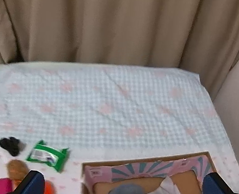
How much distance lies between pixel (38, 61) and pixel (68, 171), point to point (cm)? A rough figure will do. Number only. 52
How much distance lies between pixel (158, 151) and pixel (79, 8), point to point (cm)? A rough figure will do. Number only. 61
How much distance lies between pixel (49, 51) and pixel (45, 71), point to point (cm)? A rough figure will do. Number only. 10
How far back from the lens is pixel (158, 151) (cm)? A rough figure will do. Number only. 56
